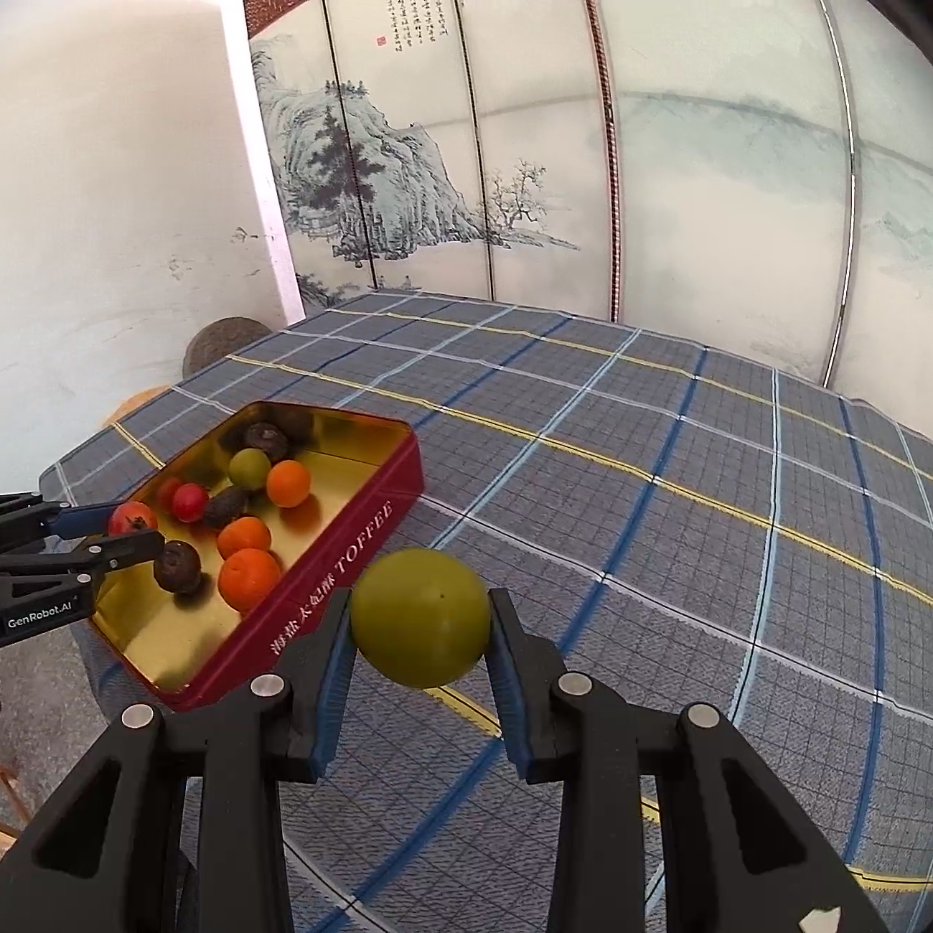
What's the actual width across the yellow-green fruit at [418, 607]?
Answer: Approx. 1.4 in
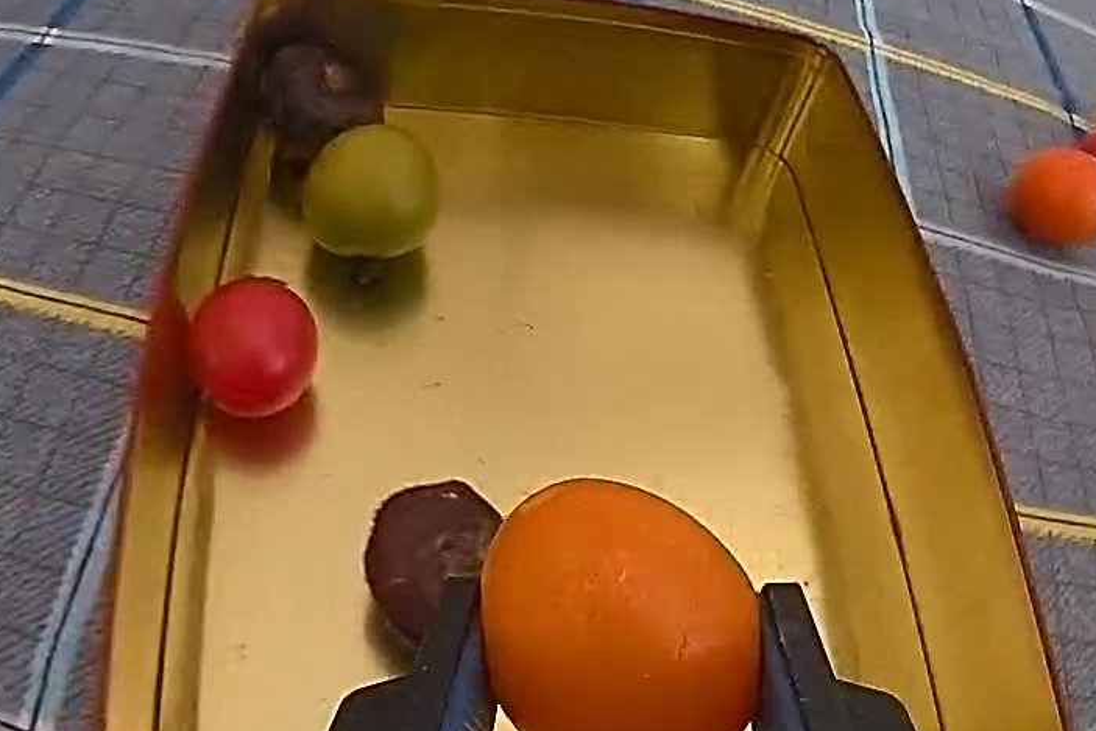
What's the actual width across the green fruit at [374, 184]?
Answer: Approx. 1.4 in
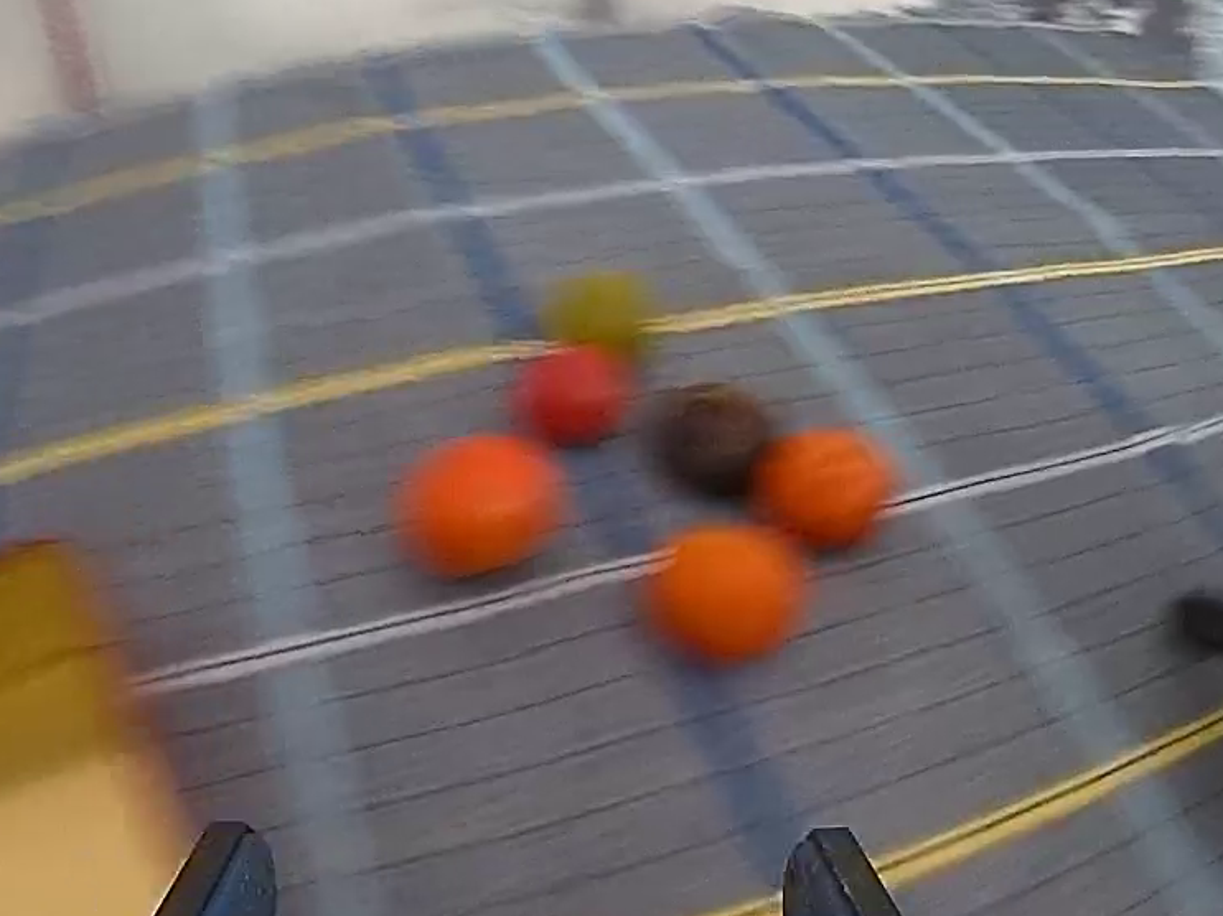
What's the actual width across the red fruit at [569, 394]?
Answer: Approx. 1.5 in
